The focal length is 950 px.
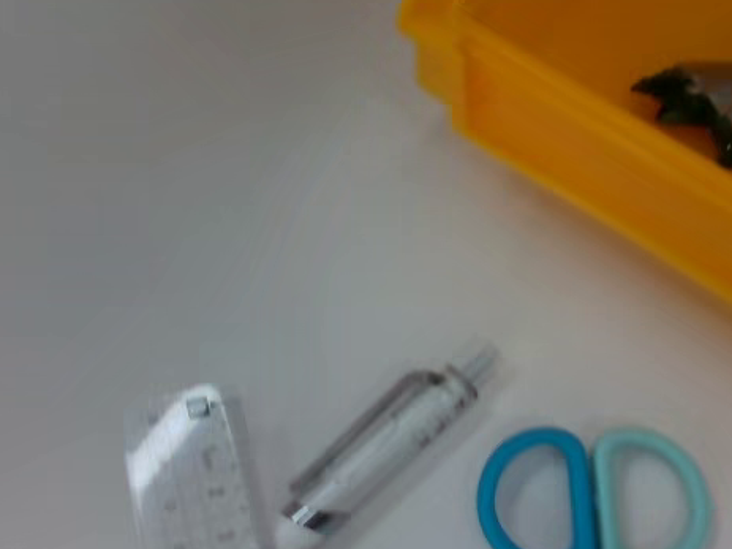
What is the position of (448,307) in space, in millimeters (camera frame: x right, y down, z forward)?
(21, 8, 244)

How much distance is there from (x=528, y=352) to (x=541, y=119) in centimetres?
6.2

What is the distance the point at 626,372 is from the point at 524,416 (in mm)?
28

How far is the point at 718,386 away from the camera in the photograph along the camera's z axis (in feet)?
0.770

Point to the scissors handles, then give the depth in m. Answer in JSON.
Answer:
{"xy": [596, 513], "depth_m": 0.226}

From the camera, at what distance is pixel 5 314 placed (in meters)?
0.248

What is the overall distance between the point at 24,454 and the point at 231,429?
0.168ft

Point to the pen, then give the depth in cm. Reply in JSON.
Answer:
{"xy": [375, 448], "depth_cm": 22.6}

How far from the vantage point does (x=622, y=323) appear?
24.1 cm

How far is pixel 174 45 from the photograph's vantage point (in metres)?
0.273

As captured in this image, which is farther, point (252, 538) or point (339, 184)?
point (339, 184)

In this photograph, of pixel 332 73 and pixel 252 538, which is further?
pixel 332 73

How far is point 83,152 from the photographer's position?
10.34 inches

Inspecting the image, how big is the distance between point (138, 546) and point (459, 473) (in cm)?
7.8

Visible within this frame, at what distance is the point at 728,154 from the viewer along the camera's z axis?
0.243 m

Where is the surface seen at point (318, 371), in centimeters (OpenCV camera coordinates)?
(-1.2, 2.4, 23.9)

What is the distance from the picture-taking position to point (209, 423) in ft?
0.767

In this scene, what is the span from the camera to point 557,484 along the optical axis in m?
0.229
